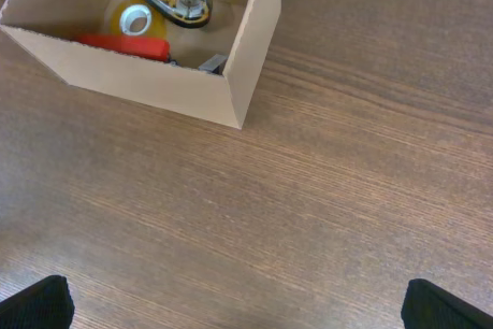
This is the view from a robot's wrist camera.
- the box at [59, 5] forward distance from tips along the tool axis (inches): 11
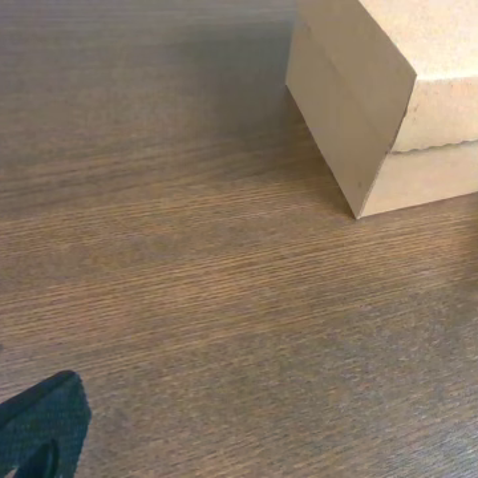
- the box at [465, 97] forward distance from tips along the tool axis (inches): 5
